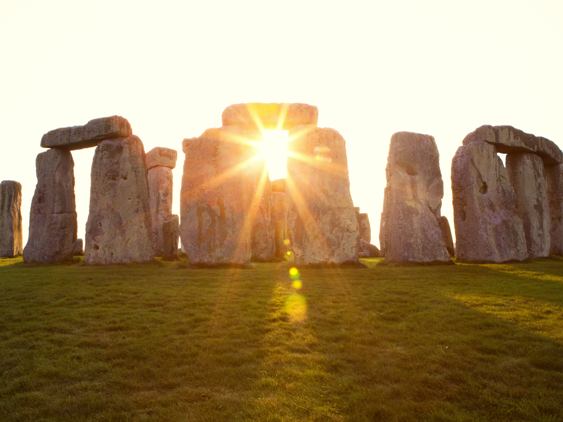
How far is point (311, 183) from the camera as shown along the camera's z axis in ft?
35.7

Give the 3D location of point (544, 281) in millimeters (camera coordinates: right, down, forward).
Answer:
(5410, 1448, 8219)

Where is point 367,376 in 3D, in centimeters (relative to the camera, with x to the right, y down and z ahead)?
(78, 151, 365)

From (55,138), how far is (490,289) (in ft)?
41.3

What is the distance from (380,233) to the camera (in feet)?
53.8

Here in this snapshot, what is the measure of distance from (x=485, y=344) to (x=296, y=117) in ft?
27.6

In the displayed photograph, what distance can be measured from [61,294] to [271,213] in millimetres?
8355

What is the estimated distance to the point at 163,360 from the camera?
4.12 meters

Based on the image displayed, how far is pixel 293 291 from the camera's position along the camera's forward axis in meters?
7.22

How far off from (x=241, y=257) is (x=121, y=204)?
3857 millimetres

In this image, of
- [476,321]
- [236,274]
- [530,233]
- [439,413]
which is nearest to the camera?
[439,413]

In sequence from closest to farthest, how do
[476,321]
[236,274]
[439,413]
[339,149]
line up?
[439,413], [476,321], [236,274], [339,149]

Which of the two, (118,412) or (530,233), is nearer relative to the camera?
(118,412)

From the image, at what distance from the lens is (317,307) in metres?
6.10

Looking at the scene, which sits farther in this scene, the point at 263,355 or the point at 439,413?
the point at 263,355

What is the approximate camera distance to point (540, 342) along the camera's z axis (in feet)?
14.3

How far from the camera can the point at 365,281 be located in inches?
322

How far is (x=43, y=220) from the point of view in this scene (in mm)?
12552

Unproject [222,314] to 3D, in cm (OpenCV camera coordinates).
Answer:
(-84, 147, 573)

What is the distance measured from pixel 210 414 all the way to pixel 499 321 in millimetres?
3954

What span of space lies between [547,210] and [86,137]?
15.5m

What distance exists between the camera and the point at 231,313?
577 centimetres
